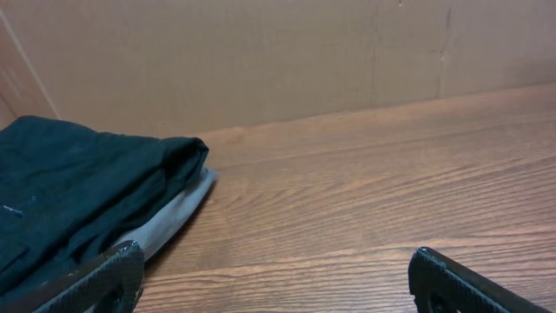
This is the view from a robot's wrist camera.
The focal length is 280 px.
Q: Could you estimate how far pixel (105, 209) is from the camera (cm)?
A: Roughly 25.9 cm from the viewpoint.
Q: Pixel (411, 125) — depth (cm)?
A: Roughly 52.0 cm from the viewpoint.
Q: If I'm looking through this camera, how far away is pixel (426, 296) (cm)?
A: 8.6 cm or so.
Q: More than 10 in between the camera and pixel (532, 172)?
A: yes
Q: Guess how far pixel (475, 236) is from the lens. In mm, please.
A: It's roughly 292 mm from the lens.
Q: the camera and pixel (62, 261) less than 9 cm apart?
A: no
